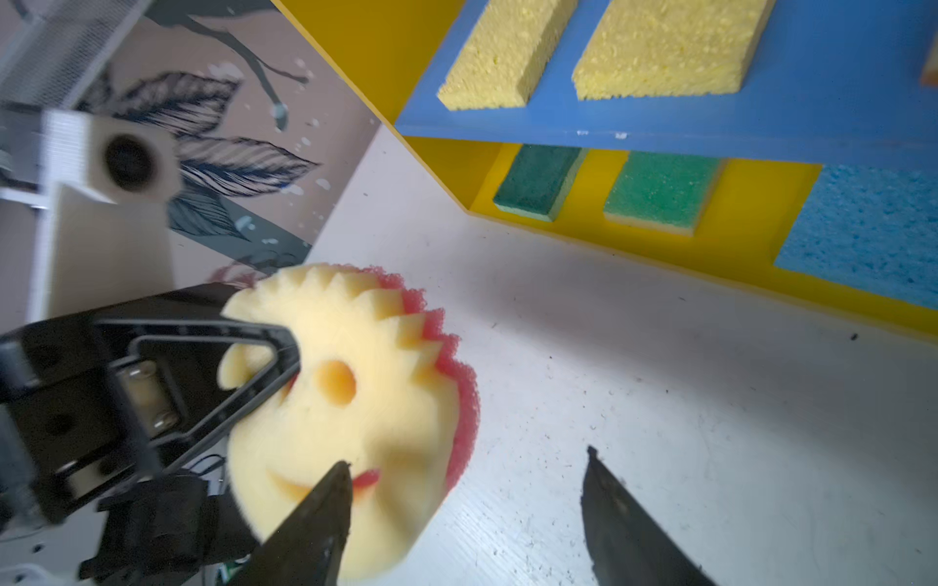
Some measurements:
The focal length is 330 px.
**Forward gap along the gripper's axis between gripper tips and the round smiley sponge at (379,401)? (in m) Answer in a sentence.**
The gripper's remaining advance to be level with the round smiley sponge at (379,401) is 0.012 metres.

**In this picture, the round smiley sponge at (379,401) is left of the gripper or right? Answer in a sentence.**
The side of the gripper that the round smiley sponge at (379,401) is on is the left.

